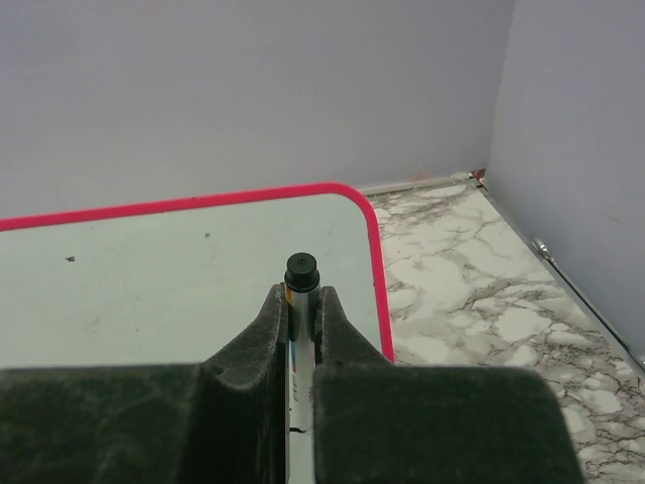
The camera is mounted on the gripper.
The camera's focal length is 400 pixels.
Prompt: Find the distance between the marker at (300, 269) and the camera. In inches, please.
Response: ~4.8 in

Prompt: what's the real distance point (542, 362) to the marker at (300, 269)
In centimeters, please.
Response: ~35.0 cm

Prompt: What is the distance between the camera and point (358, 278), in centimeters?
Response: ~19.9 cm

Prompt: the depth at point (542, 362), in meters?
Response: ~0.376 m

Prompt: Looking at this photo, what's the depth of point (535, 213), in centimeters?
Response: ~54.1 cm

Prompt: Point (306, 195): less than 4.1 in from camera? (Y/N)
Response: N

